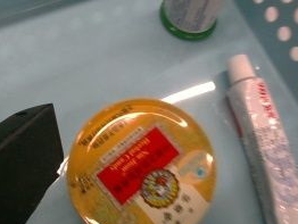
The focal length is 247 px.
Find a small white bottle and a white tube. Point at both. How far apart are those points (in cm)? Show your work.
Small white bottle: pixel (190, 16), depth: about 14.3 cm
White tube: pixel (272, 165), depth: about 13.0 cm
Gap across the image: about 9.5 cm
Depth gap = 14.3 - 13.0 = 1.3 cm
Distance = sqrt(gap across the image^2 + depth gap^2) = sqrt(9.5^2 + 1.3^2) = 9.6 cm
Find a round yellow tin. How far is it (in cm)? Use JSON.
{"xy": [142, 172], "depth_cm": 11.5}
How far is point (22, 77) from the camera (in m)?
0.142
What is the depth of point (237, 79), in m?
0.144
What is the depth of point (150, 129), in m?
0.120
